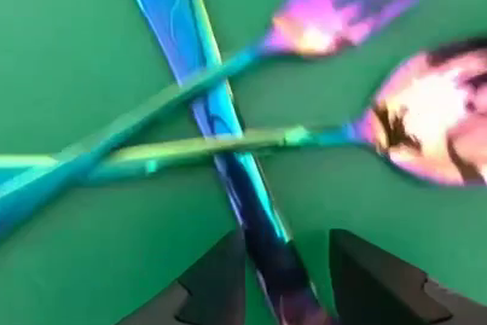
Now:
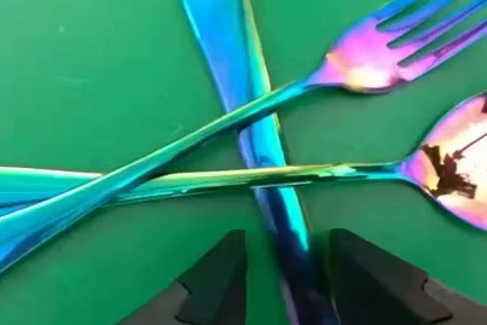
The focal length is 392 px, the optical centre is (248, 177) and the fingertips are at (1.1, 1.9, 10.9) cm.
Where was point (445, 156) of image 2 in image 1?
[392, 114]
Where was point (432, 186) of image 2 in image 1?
[382, 145]
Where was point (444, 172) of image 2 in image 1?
[392, 129]
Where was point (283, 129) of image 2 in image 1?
[237, 99]
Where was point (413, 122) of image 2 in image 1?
[362, 82]
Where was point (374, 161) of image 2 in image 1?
[327, 124]
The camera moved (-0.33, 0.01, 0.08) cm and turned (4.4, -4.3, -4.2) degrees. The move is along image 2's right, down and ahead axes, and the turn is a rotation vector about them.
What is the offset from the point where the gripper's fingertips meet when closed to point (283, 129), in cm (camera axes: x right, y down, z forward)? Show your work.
In image 1: (237, 99)
Lens distortion: small
Without the rotation = (237, 99) rotated by (-4.4, 4.3, 4.2) degrees = (271, 130)
Shift in x = 271 − 283 = -12 px
Pixels from centre = 271 − 248 = 23 px
Depth = (focal length × move right − pixels from centre × move ahead) ÷ shift = (392 × (-0.33) − 23 × 0.08) ÷ (-12) = (-129.36 − 1.84) ÷ (-12) = -131.2 ÷ (-12) = 10.9 cm
Right of the camera = (x − centre x) × depth ÷ focal length = (283 − 248) × 10.9 ÷ 392 = 1.0 cm
Down from the camera = (y − centre y) × depth ÷ focal length = (129 − 177) × 10.9 ÷ 392 = -1.3 cm
From the fingertips = (right, down, depth) − fingertips = (1.0, -1.3, 10.9) − (1.1, 1.9, 10.9) = (-0.1, -3.2, 0.0) cm
Between the fingers? no
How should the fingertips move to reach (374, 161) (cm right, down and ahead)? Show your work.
In image 1: (327, 124)
Lens distortion: small
Without the rotation = (327, 124) rotated by (-4.4, 4.3, 4.2) degrees = (360, 161)
Shift in x = 360 − 374 = -14 px
Pixels from centre = 360 − 248 = 112 px
Depth = (focal length × move right − pixels from centre × move ahead) ÷ shift = (392 × (-0.33) − 112 × 0.08) ÷ (-14) = (-129.36 − 8.96) ÷ (-14) = -138.32 ÷ (-14) = 9.9 cm
Right of the camera = (x − centre x) × depth ÷ focal length = (374 − 248) × 9.9 ÷ 392 = 3.2 cm
Down from the camera = (y − centre y) × depth ÷ focal length = (161 − 177) × 9.9 ÷ 392 = -0.4 cm
From the fingertips = (right, down, depth) − fingertips = (3.2, -0.4, 9.9) − (1.1, 1.9, 10.9) = (2.1, -2.3, -1.0) cm
Between the fingers? no
